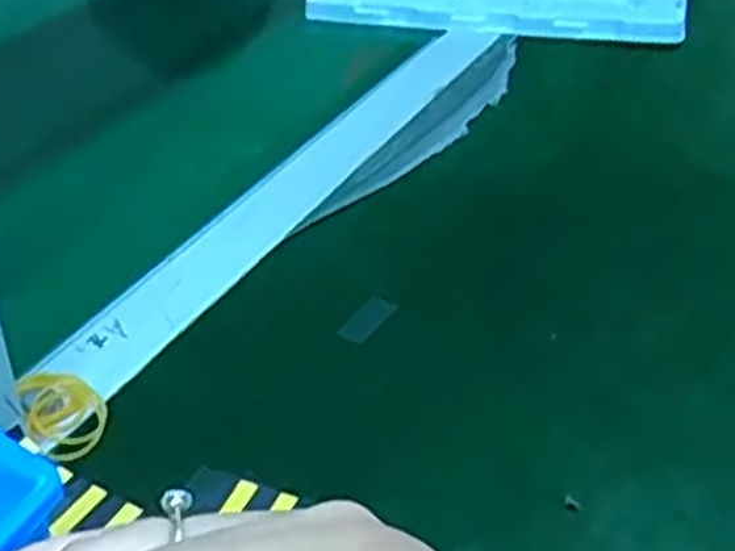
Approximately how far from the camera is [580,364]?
1.492 ft

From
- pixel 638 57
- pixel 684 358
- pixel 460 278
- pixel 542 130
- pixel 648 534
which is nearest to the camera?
pixel 648 534

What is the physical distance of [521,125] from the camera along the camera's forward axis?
64.5 centimetres

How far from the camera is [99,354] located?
0.450 meters

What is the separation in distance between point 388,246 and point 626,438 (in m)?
0.175

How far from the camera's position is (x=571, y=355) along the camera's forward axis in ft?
1.509

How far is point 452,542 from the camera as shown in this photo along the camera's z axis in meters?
0.363

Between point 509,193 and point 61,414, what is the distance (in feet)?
0.920

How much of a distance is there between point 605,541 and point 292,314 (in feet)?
0.597

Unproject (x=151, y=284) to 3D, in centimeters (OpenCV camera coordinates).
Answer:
(-10.6, 0.5, 49.5)

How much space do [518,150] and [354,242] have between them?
150 millimetres

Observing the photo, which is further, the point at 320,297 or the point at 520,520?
the point at 320,297

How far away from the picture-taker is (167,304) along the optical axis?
1.578 ft

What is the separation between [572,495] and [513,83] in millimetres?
363

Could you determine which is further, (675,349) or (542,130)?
(542,130)

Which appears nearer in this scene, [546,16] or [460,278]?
[460,278]

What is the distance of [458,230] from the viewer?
546mm

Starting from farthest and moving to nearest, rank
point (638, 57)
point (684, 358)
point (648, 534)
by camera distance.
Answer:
1. point (638, 57)
2. point (684, 358)
3. point (648, 534)

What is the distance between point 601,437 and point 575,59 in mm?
419

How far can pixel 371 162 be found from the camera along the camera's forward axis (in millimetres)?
587

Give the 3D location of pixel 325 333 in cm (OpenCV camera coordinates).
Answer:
(-1.9, 2.7, 46.5)

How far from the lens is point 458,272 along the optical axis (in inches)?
20.66

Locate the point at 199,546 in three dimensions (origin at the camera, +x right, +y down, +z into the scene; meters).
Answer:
(-0.028, 0.046, 0.169)
